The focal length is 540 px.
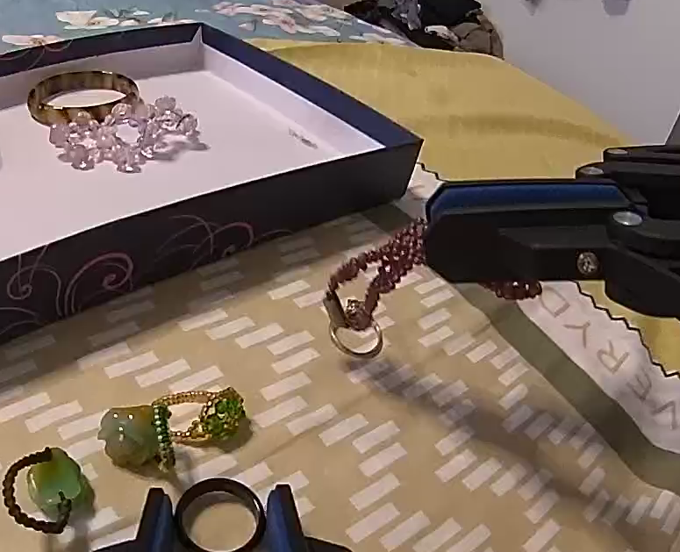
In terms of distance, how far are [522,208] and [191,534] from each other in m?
0.111

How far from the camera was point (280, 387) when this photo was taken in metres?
0.158

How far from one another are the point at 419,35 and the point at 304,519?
1.710 metres

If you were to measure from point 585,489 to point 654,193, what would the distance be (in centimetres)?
9.6

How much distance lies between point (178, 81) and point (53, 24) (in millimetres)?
563

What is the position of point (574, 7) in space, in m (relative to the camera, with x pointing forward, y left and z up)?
(1.439, -0.775, 0.855)

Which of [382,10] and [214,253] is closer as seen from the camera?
[214,253]

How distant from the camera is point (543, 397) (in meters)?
0.187

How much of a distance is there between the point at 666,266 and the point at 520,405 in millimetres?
94

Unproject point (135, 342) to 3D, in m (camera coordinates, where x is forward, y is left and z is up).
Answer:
(0.156, 0.062, -0.020)

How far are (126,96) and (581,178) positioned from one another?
223 millimetres

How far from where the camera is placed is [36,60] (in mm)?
259

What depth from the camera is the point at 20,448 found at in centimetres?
11.8

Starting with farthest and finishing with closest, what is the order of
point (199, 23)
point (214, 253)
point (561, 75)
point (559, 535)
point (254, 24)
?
point (561, 75) > point (254, 24) > point (199, 23) > point (214, 253) > point (559, 535)

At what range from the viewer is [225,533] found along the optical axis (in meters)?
0.119

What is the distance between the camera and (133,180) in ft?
0.720

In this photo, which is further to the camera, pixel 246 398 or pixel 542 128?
pixel 542 128

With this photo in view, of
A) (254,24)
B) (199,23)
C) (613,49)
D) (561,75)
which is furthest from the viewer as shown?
(561,75)

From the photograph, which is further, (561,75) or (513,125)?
(561,75)

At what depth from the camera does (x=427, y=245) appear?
131 millimetres

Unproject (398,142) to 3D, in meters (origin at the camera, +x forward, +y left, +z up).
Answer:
(0.255, -0.030, 0.064)

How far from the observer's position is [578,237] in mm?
115

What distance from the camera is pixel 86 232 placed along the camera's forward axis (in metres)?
0.141
